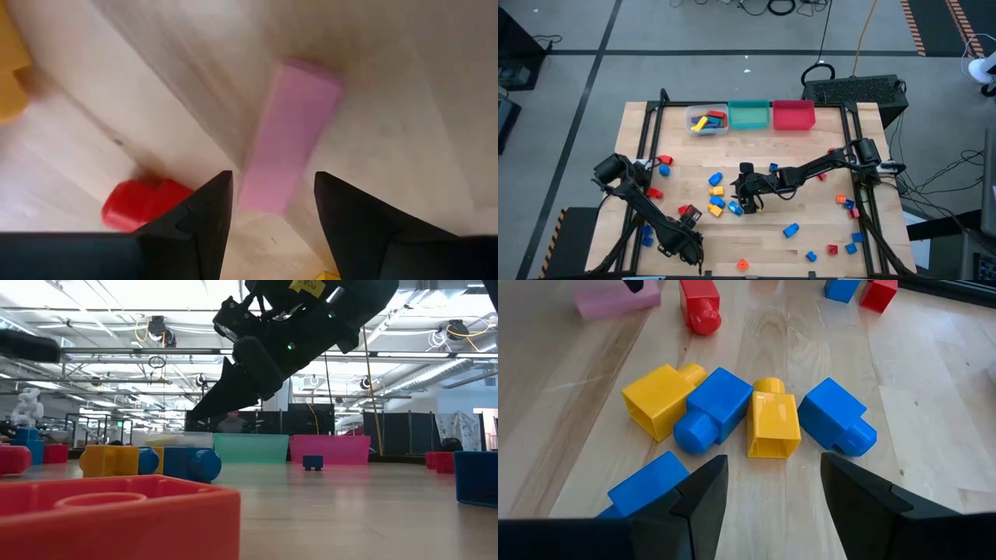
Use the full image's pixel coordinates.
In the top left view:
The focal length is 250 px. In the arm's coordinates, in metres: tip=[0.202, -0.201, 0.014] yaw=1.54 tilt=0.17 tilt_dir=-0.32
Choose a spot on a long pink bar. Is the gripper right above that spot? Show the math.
Long pink bar: pixel (289, 136)
Going straight down, the gripper lands at: (273, 167)
Gap right in the picture ≈ 0.006 m
Gap up in the picture ≈ 0.017 m
Picture right, in the arm's axes = (cos(yaw), sin(yaw)) = (cos(1.54), sin(1.54)) = (0.031, 1.000)
Picture up, in the arm's axes = (-sin(yaw), cos(yaw)) = (-1.000, 0.031)
Move = gap right · picture right + gap up · picture up = 0.006 · (0.031, 1.000) + 0.017 · (-1.000, 0.031) = (-0.017, 0.007) m
Goal = tip + move = (0.202, -0.201) + (-0.017, 0.007) = (0.185, -0.194) m
Length of the move = √((-0.017)² + 0.007²) = 0.018 m
Lined up (within 0.02 m)? 0.018 < 0.02, so yes
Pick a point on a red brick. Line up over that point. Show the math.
Red brick: pixel (144, 203)
Going straight down, the gripper lands at: (273, 167)
Gap right in the picture ≈ -0.065 m
Gap up in the picture ≈ -0.021 m
Picture right, in the arm's axes = (cos(yaw), sin(yaw)) = (cos(1.54), sin(1.54)) = (0.031, 1.000)
Picture up, in the arm's axes = (-sin(yaw), cos(yaw)) = (-1.000, 0.031)
Move = gap right · picture right + gap up · picture up = -0.065 · (0.031, 1.000) + (-0.021) · (-1.000, 0.031) = (0.019, -0.066) m
Goal = tip + move = (0.202, -0.201) + (0.019, -0.066) = (0.221, -0.267) m
Length of the move = √(0.019² + (-0.066)²) = 0.069 m
Lined up before the move (within 0.02 m)? 0.069 ≥ 0.02, so no
